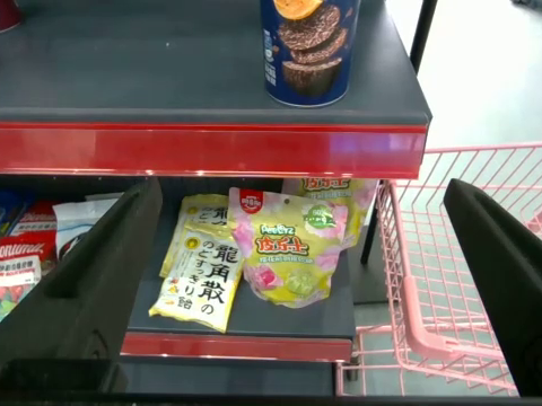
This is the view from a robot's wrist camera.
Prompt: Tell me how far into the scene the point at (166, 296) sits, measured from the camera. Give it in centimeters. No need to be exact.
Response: Roughly 60 cm.

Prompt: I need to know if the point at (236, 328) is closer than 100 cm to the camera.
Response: yep

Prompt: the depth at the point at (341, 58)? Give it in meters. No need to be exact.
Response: That's 0.25 m.

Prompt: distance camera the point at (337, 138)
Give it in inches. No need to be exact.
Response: Looks like 10 in.

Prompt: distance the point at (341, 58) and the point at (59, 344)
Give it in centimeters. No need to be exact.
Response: Close to 24 cm.

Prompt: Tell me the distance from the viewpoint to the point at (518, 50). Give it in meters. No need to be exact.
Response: It's 2.28 m away.

